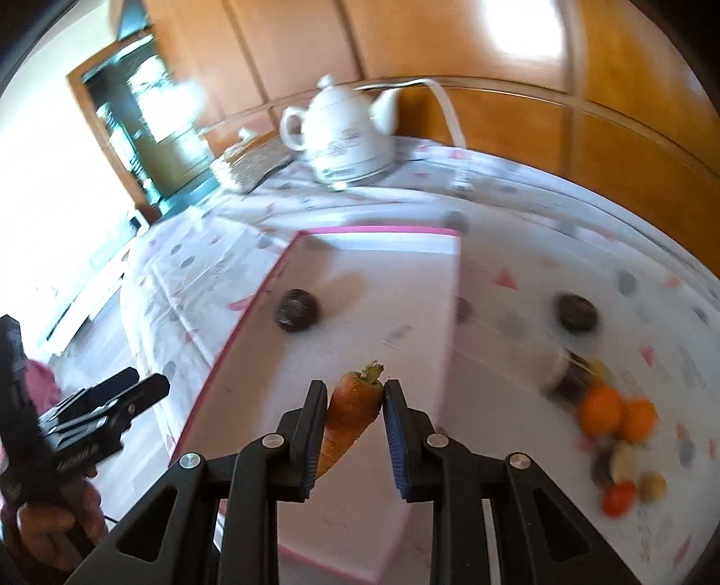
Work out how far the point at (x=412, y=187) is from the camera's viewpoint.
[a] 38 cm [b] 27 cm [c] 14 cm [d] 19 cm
a
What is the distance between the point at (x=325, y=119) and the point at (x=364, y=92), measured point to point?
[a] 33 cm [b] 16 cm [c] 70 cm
b
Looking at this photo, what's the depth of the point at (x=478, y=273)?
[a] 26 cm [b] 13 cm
a
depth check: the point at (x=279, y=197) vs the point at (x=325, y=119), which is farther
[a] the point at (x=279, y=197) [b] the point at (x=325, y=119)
a
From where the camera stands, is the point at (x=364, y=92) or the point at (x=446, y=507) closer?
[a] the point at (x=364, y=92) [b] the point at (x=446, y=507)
b
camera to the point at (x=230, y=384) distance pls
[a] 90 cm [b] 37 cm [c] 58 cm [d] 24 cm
d
